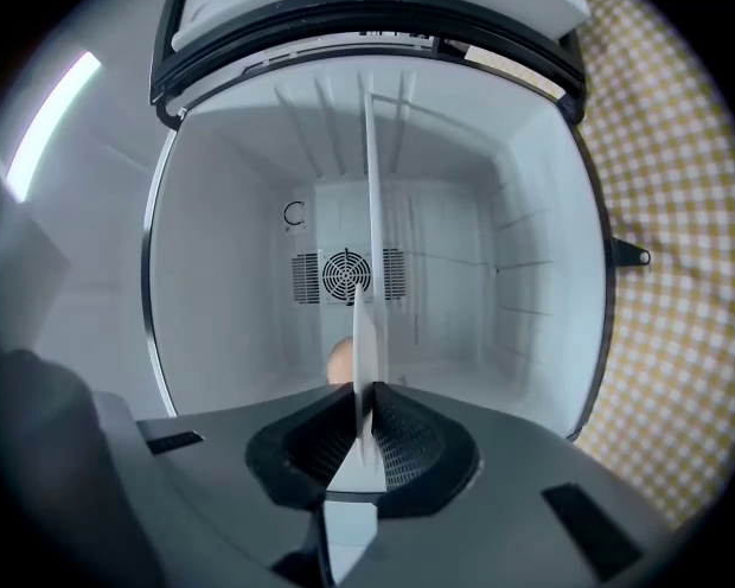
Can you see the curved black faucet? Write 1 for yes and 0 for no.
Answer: 0
